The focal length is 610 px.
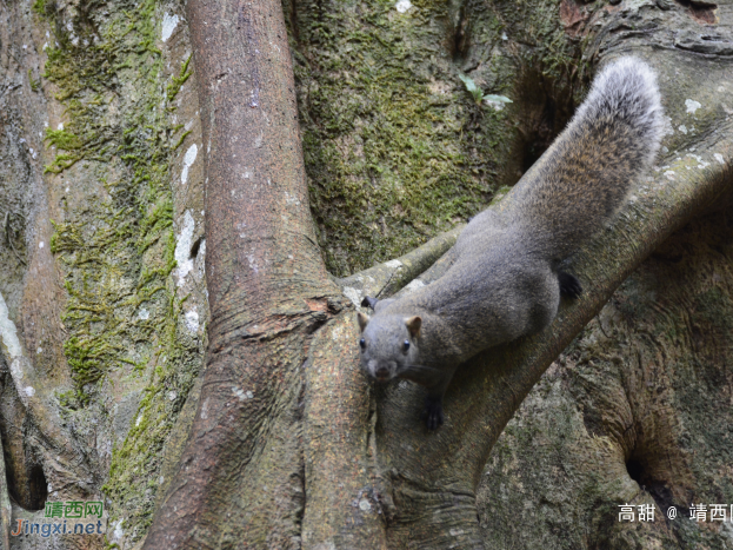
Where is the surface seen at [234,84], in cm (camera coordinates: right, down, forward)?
(-71, -103, 330)

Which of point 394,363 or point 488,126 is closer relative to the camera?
point 394,363

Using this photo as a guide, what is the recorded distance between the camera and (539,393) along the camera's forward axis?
13.9 feet

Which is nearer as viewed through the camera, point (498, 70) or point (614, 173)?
point (614, 173)

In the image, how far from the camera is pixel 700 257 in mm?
4422

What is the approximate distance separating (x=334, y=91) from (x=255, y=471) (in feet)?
9.99

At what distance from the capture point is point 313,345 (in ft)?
9.06

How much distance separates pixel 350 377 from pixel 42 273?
9.10 feet

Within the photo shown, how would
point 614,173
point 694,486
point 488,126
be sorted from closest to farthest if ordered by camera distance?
point 614,173 → point 694,486 → point 488,126

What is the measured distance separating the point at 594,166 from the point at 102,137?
11.1ft

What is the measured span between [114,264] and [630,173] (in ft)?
10.8

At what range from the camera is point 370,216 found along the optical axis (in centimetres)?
436

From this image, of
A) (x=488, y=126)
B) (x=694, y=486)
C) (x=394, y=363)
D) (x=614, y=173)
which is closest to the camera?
(x=394, y=363)

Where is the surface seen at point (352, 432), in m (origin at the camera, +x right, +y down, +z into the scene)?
(-0.06, 0.64, 2.49)

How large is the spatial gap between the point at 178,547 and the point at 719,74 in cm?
411

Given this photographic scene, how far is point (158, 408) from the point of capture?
3481mm

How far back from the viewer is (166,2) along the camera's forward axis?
179 inches

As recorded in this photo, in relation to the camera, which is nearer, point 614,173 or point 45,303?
point 614,173

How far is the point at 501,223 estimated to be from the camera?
3.63 m

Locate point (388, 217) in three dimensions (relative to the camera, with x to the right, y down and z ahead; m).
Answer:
(0.16, -0.42, 4.38)

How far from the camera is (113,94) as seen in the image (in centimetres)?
457

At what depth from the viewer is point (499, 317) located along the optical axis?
126 inches

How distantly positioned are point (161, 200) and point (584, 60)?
124 inches
